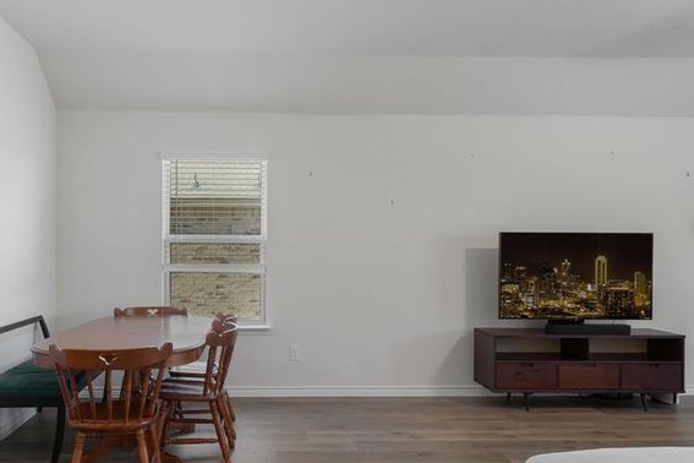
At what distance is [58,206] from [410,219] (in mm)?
3188

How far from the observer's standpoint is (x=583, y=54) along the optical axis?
16.3 ft

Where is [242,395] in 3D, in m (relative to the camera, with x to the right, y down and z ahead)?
(-0.94, 1.47, 5.18)

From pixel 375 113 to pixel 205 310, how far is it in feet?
7.79

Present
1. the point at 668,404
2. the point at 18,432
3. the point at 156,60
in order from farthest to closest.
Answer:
the point at 668,404 → the point at 156,60 → the point at 18,432

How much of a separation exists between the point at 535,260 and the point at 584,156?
118 cm

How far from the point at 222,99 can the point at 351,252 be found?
5.85 ft

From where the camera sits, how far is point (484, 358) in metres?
5.25

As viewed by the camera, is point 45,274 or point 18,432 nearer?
point 18,432

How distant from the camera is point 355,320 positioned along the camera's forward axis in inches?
212

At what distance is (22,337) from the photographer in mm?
4124

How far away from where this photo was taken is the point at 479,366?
5.36 metres

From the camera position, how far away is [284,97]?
515 cm

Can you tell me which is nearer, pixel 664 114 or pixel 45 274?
pixel 45 274

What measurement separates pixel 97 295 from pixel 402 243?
280cm

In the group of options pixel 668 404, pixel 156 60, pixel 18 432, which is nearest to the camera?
pixel 18 432

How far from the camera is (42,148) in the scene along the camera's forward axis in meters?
4.65

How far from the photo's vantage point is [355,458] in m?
3.67

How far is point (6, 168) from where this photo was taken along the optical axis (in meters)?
3.89

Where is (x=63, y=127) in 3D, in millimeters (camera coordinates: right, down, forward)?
(-2546, -931, 5049)

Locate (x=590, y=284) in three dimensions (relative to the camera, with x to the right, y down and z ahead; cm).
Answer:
(206, 47, 538)

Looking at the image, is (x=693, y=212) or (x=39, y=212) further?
(x=693, y=212)

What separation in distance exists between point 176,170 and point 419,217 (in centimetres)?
225
